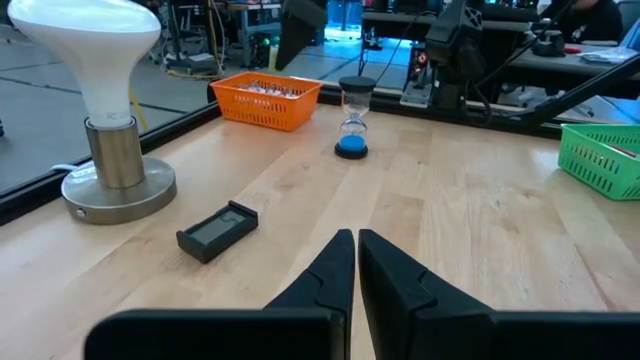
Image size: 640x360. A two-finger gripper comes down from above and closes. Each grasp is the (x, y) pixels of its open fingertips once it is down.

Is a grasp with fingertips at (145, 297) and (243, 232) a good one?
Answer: No

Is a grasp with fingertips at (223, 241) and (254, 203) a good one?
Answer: No

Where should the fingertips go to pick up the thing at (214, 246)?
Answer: [[200, 212], [263, 243]]

